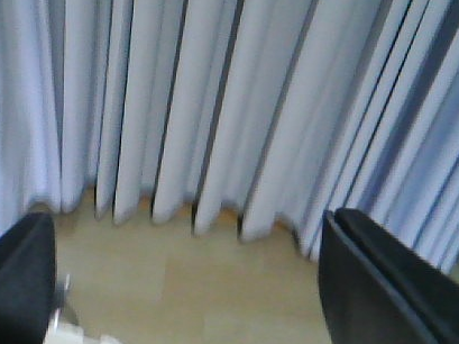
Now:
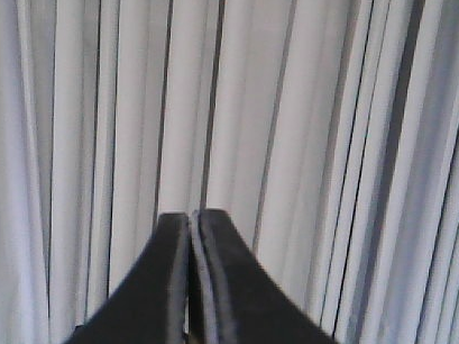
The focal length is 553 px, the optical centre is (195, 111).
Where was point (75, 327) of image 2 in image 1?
[85, 183]
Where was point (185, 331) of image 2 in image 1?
on the gripper
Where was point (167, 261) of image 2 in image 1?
on the gripper
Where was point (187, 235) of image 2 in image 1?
on the gripper
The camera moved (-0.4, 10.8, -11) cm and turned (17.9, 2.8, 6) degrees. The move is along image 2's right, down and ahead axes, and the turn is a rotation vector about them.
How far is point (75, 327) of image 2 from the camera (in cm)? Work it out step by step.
Match in image 1: (85, 183)
Lens distortion: small
Without the rotation = (85, 183) rotated by (-17.9, -2.8, -6) degrees = (63, 389)
Disparity in y = 389 - 327 = 62 px
Pixels from centre = 389 - 111 = 278 px
Depth = (focal length * move down - pixels from centre * move ahead) / disparity = (553 * 10.8 - 278 * (-11)) / 62 = (5972.4 - (-3058)) / 62 = 9030.4 / 62 = 145.7 cm
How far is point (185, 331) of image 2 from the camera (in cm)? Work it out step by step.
Match in image 1: it moves with the camera, so can't triangulate
Depth by eye: about 6.8 cm
